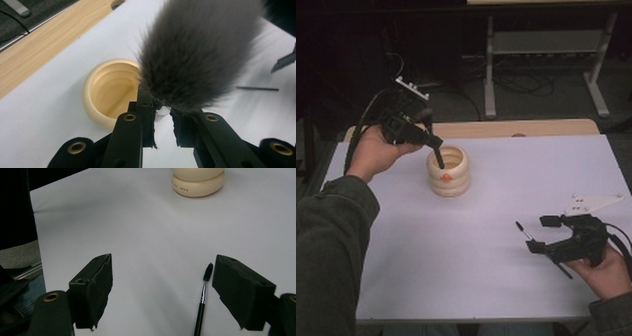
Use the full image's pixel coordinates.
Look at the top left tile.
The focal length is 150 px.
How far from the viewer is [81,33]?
13.82 inches

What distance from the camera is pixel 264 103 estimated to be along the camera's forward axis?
0.337 meters

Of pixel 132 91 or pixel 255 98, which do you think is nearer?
pixel 132 91

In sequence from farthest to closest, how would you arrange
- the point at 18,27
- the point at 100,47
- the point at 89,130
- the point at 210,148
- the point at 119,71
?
the point at 18,27
the point at 100,47
the point at 89,130
the point at 119,71
the point at 210,148

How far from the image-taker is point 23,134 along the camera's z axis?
0.814 feet

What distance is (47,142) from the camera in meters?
0.249

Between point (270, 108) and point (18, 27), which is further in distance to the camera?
point (18, 27)

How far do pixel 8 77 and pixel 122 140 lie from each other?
357mm

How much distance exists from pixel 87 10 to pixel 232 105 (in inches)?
15.99

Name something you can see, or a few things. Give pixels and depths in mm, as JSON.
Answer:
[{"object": "cup", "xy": [108, 92], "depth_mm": 271}]

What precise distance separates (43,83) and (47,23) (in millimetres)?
157

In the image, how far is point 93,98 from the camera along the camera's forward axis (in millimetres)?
195

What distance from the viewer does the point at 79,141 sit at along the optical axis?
61mm

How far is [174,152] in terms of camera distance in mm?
273

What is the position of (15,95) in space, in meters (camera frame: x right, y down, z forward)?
(-0.235, 0.021, 0.266)

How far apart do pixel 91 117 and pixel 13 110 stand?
0.176 m

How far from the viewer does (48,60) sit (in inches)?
12.54

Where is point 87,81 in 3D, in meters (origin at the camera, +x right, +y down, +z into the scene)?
(-0.079, -0.004, 0.199)
